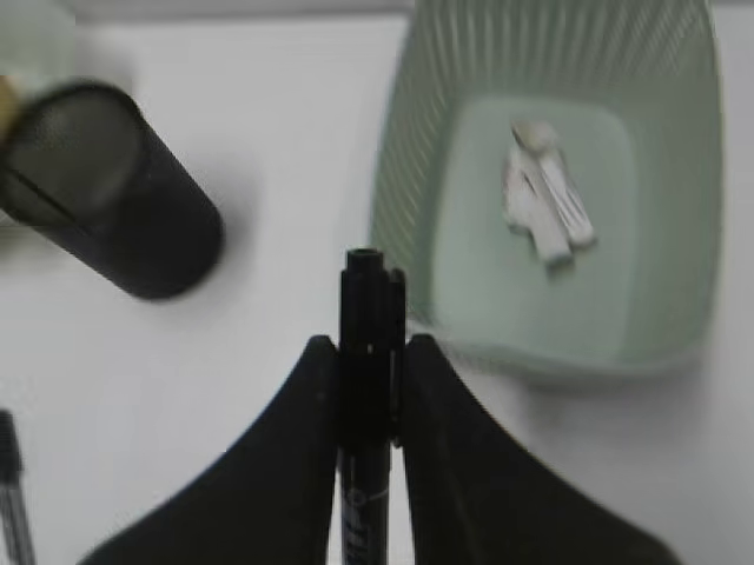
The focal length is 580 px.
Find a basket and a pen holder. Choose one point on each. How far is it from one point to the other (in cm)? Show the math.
Basket: pixel (660, 341), depth ≈ 27.4 cm
Pen holder: pixel (107, 190), depth ≈ 28.7 cm
Difference across the image ≈ 27.6 cm
Depth difference = 28.7 - 27.4 = 1.3 cm
Straight-line distance = sqrt(difference across the image^2 + depth difference^2) = sqrt(27.6^2 + 1.3^2) = 27.6 cm
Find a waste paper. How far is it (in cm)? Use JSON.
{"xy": [544, 204], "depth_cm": 31.2}
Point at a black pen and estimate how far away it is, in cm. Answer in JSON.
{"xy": [366, 390], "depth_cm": 11.3}
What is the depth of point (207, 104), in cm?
38.5
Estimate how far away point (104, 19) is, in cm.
42.0
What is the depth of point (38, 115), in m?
0.299
